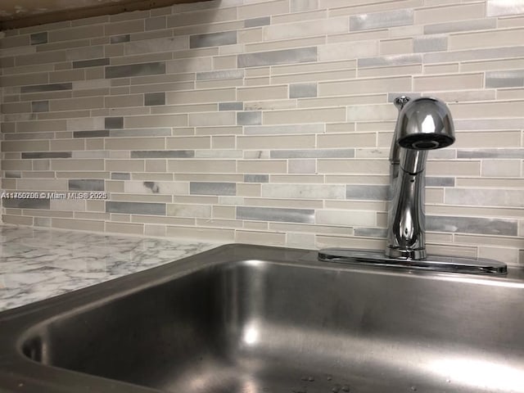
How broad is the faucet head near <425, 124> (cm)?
Approximately 6.1 cm.
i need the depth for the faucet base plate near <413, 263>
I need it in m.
Approximately 0.926 m.
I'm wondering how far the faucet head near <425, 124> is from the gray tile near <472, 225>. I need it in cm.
Approximately 22.1 cm.
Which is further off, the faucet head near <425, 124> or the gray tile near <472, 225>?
The gray tile.
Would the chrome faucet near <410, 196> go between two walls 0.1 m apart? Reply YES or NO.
NO.
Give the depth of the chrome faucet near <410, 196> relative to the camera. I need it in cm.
Approximately 92.7 cm.
